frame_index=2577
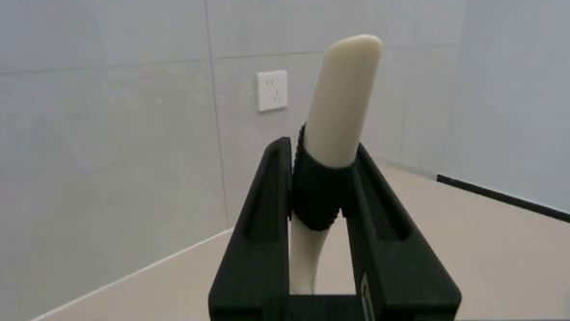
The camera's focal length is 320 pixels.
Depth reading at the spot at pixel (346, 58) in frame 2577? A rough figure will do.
8 centimetres
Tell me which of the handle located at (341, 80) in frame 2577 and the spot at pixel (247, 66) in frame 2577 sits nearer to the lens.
the handle located at (341, 80) in frame 2577
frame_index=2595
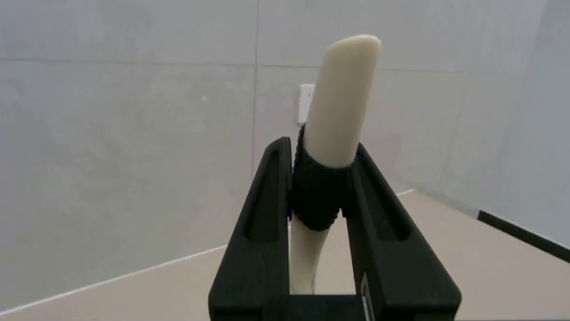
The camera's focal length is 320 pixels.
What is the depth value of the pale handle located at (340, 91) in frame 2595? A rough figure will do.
9 centimetres
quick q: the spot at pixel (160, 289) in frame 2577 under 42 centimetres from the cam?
no
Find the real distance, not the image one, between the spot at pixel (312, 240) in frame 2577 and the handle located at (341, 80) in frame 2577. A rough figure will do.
6 centimetres
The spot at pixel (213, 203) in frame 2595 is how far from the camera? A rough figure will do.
66 centimetres
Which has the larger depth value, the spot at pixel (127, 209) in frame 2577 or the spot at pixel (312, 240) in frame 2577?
the spot at pixel (127, 209) in frame 2577
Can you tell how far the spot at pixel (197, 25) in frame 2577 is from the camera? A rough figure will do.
59 centimetres
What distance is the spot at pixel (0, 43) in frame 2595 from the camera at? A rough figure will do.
41 centimetres
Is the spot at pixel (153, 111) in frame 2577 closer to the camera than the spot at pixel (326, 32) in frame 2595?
yes
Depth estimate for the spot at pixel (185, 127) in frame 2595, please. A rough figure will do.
58 centimetres
